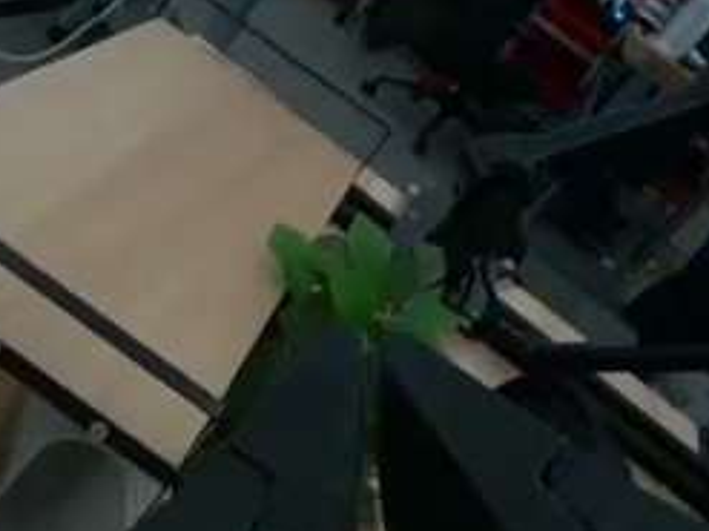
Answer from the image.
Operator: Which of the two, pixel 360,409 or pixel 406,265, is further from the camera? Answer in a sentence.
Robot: Pixel 406,265 is the farther one.
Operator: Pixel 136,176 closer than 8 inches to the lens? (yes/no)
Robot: No
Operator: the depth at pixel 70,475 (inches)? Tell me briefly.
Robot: Maybe 17.5 inches.
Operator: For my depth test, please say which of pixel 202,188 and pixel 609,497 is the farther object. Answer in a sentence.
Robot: Pixel 202,188 is the farther one.
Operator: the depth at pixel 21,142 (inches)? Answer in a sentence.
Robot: That's 19.1 inches.
